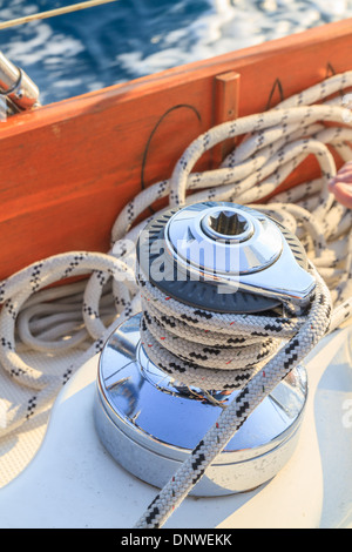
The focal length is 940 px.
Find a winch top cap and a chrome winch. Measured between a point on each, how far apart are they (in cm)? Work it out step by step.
Winch top cap: pixel (224, 260), depth ≈ 62.7 cm
Chrome winch: pixel (215, 284), depth ≈ 62.6 cm
Offset across the image ≈ 1.8 cm
Depth offset = 62.7 - 62.6 = 0.1 cm
Distance = sqrt(offset across the image^2 + depth offset^2) = sqrt(1.8^2 + 0.1^2) = 1.8 cm
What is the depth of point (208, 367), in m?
0.676
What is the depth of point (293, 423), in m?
0.696
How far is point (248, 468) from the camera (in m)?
0.684
